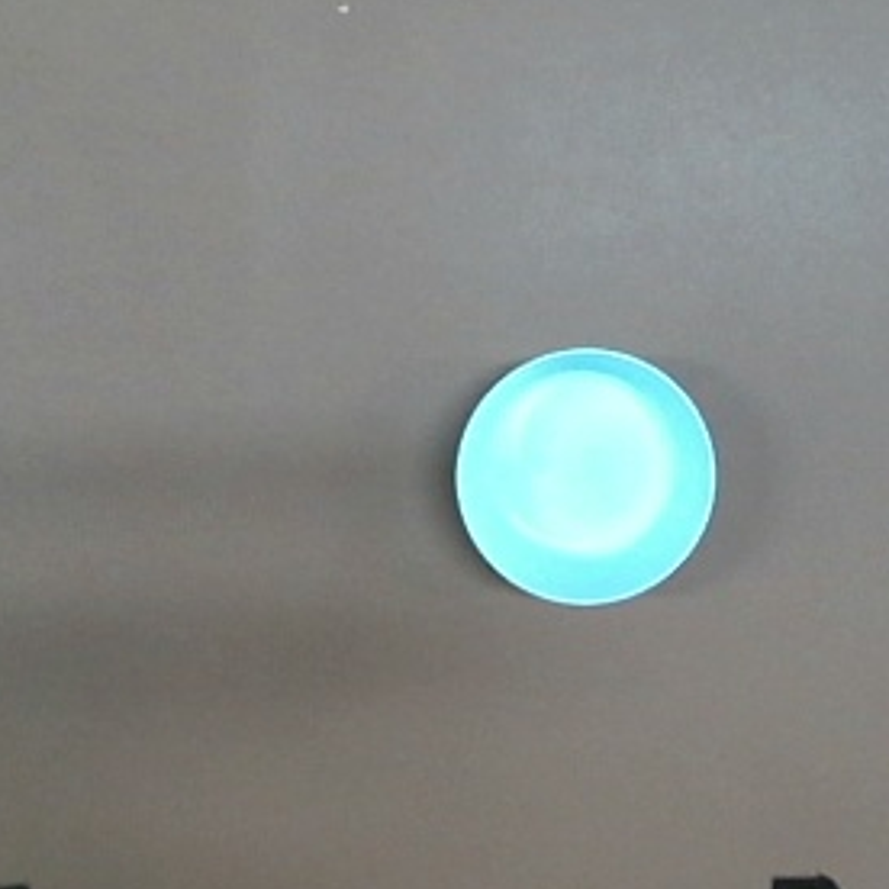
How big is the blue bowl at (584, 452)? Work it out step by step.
Real span ≈ 12.3 cm
Edge pixels: (455, 476), (713, 476)
Apparent span = 713 - 455 = 258 px
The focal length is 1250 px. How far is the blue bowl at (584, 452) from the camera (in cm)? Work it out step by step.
Depth = focal length · real span / apparent span = 1250 · 12.3 / 258 = 59.6 cm
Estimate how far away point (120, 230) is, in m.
0.611
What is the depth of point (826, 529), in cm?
62.2
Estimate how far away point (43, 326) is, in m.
0.619
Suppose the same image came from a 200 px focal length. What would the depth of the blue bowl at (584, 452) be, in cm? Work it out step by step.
Depth = focal length · real span / apparent span = 200 · 12.3 / 258 = 9.5 cm
